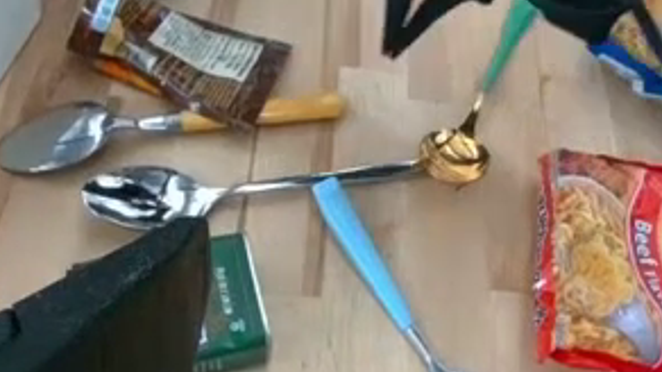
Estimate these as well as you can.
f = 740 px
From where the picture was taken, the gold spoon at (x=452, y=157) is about 41.3 cm away.
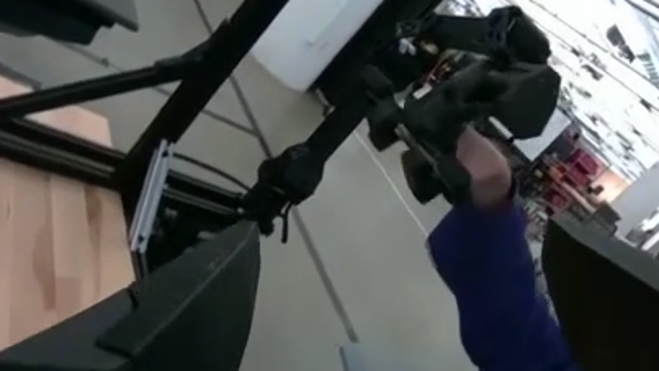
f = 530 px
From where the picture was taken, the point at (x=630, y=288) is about 7.7 cm away.
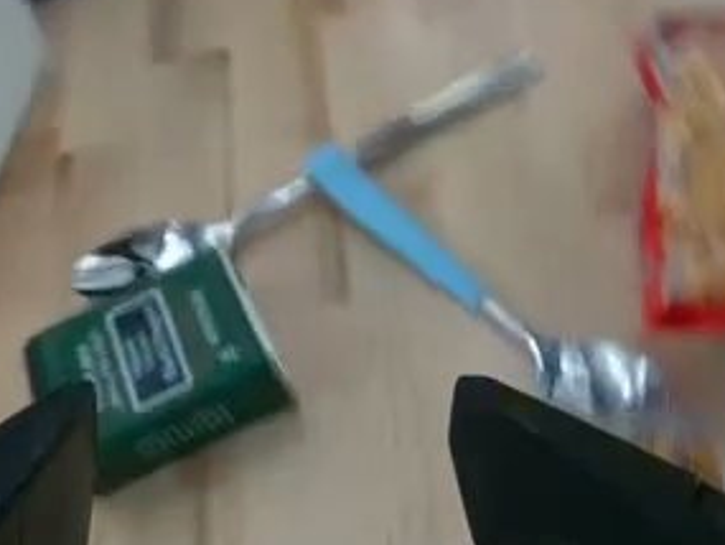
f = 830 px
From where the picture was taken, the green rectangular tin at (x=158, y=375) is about 26.3 cm away.
